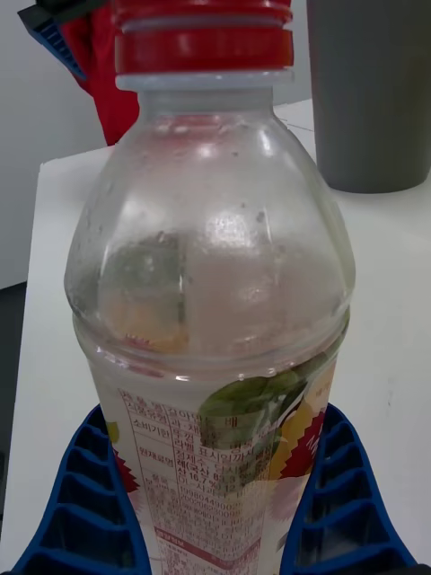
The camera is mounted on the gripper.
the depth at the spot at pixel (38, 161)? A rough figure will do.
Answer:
58 inches
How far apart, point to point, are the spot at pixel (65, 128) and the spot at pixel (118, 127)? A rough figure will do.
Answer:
23 inches
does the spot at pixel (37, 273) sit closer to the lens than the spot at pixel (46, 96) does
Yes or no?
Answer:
yes
